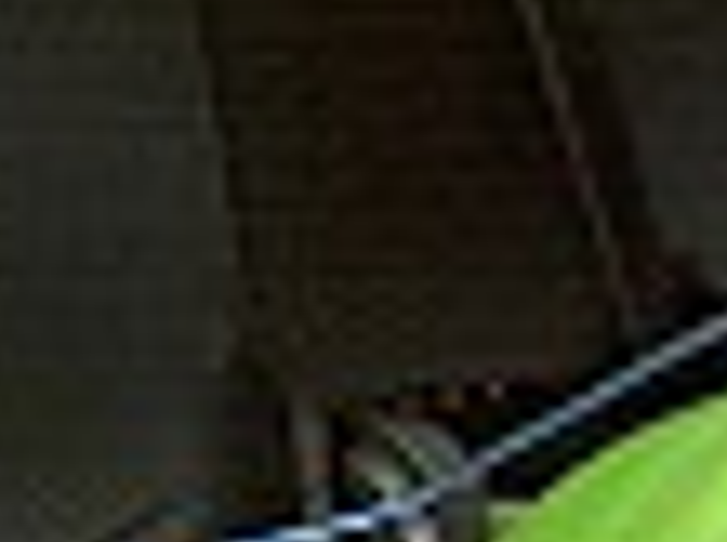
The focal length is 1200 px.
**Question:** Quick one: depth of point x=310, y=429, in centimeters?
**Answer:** 38.6 centimeters

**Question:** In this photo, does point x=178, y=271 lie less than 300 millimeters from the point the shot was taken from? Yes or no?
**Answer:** No

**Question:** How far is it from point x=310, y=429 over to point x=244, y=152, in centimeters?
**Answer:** 15.5 centimeters

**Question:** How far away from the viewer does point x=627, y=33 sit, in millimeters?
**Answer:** 563 millimeters

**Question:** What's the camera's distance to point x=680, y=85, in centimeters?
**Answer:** 56.7 centimeters

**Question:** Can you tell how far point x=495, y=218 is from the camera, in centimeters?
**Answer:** 54.1 centimeters

